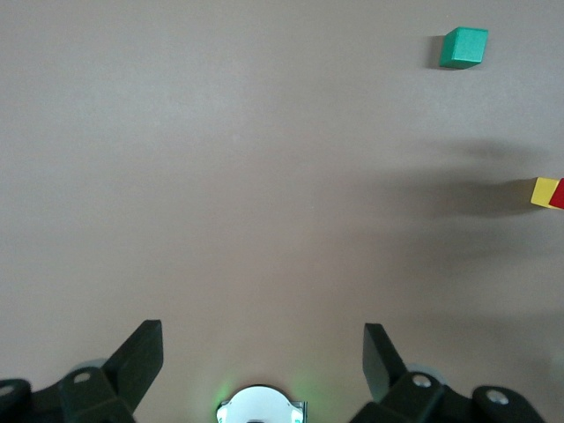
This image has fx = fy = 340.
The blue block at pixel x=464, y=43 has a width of 63 millimeters.
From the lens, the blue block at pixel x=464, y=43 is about 537 millimeters away.
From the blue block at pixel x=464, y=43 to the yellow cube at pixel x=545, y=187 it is 300 millimeters.
